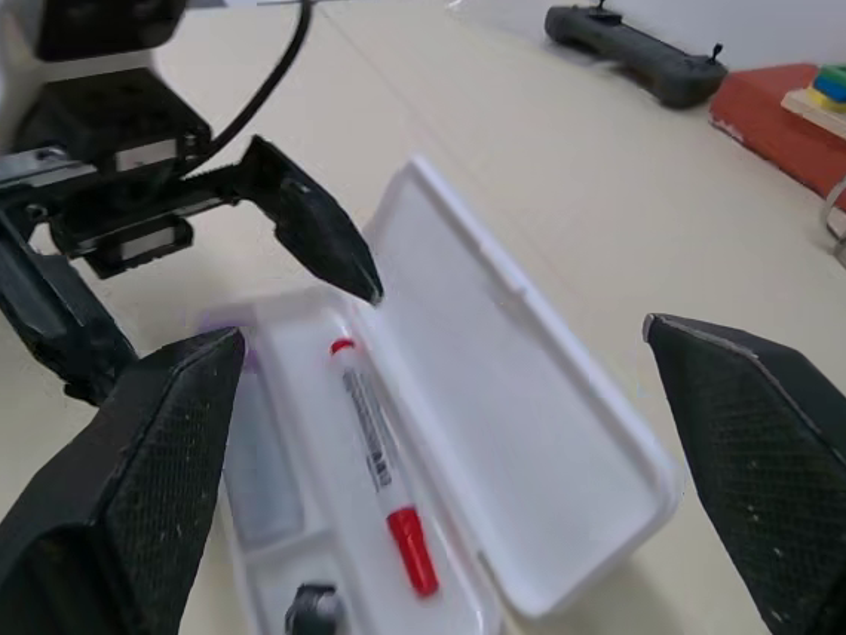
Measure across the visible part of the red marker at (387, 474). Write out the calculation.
Actual size ≈ 12.7 cm
Opposite edges: (342, 341), (428, 595)
Size in the image = sqrt((428 - 342)^2 + (595 - 341)^2) = 268 px
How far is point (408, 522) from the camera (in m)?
0.243
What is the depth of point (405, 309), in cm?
29.0
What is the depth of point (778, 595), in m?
0.068
